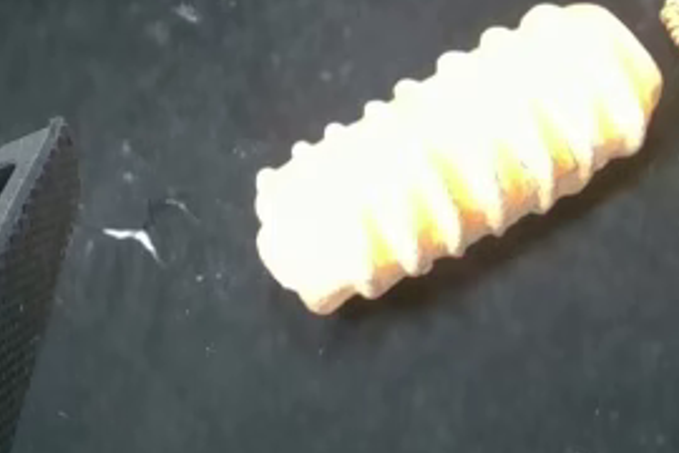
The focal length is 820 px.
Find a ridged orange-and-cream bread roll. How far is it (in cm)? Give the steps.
Position in the image: (494, 137)
Edge pixels: (270, 268), (641, 45)
Size in the image = √((641 - 270)² + (268 - 45)²) = 433 px
Physical size ≈ 14.5 cm
Depth = focal length × physical size / size in the image = 820 × 14.5 / 433 = 27.5 cm
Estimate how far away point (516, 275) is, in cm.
27.5
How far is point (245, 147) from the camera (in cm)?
31.9
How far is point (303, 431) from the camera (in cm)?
26.3
